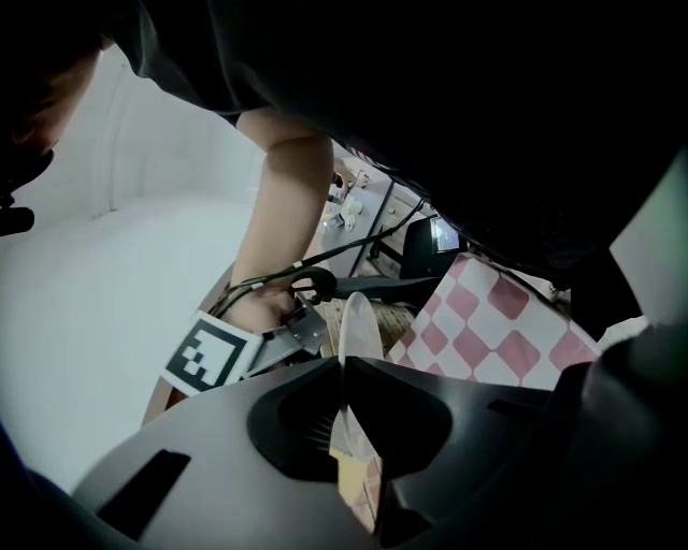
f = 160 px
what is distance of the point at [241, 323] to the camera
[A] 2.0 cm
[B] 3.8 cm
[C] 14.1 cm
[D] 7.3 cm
C
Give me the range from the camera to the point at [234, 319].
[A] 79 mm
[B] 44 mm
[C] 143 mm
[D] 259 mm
C
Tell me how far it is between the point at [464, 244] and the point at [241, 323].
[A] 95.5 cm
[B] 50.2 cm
B
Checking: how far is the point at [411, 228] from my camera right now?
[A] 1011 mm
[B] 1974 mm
A
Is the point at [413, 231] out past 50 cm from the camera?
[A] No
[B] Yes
B
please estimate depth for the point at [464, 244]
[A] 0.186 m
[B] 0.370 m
B
